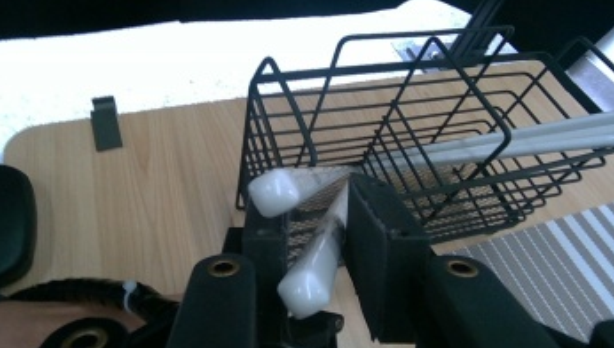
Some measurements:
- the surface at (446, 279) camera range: 68 millimeters
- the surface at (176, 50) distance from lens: 1286 millimeters
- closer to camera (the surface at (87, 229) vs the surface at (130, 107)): the surface at (87, 229)
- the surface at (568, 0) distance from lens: 1117 millimeters
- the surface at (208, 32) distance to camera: 1302 millimeters
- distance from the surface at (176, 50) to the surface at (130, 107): 275 millimeters
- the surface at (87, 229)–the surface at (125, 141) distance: 83 millimeters
